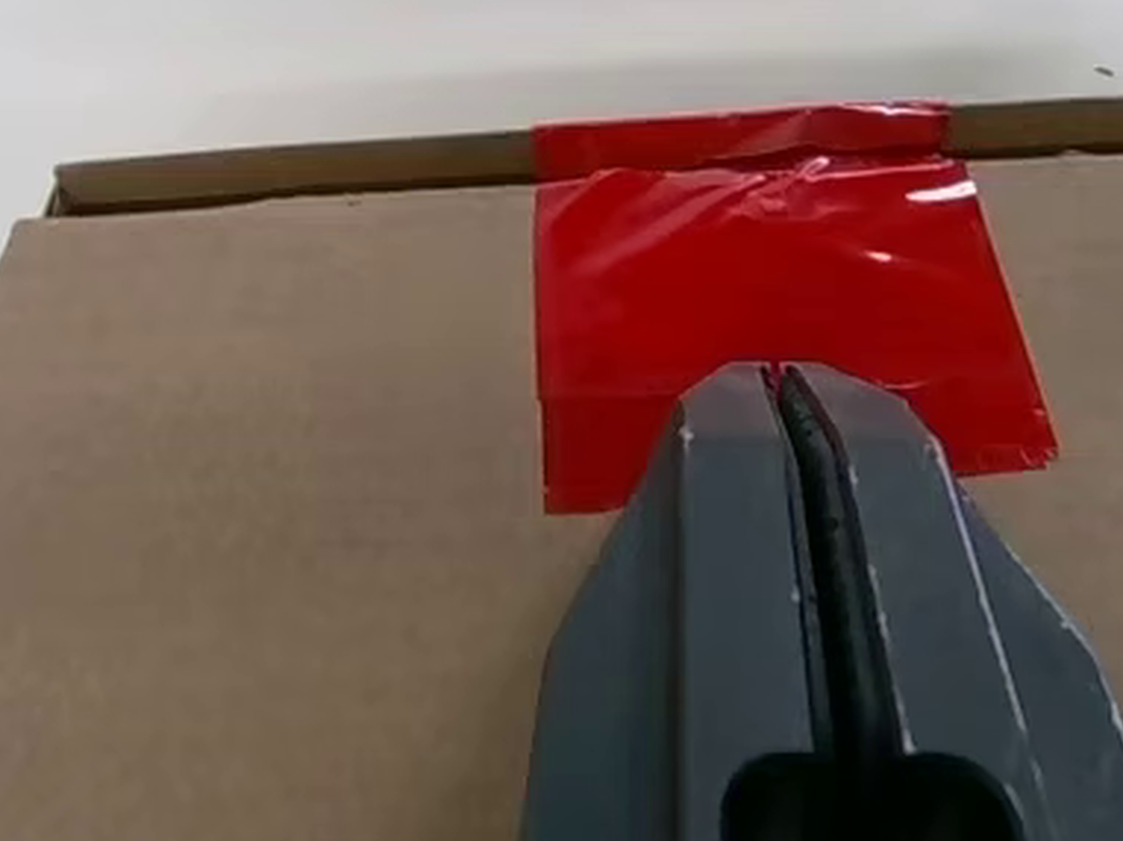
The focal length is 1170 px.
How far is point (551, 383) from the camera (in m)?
0.108
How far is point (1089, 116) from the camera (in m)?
0.130
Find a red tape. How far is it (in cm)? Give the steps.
Pixel: (783, 274)
Opposite edges: (536, 323), (1004, 278)
Span in the image = sqrt((1004 - 536)**2 + (323 - 278)**2) = 470 px
Actual span ~ 4.7 cm
Distance = focal length * actual span / span in the image = 1170 * 4.7 / 470 = 11.7 cm
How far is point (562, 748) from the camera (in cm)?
6.1
